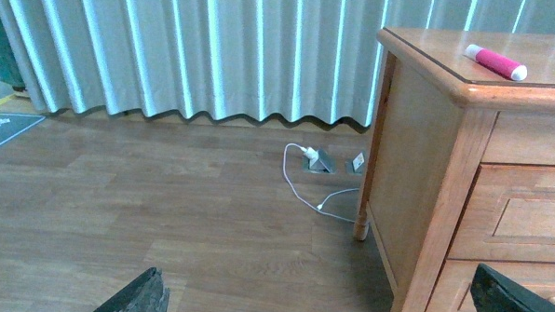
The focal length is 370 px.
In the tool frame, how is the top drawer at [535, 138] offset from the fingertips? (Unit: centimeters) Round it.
Right by 28cm, down by 7cm, forward by 32cm
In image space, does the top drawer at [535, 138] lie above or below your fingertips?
Above
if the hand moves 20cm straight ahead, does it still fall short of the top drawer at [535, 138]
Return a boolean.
True
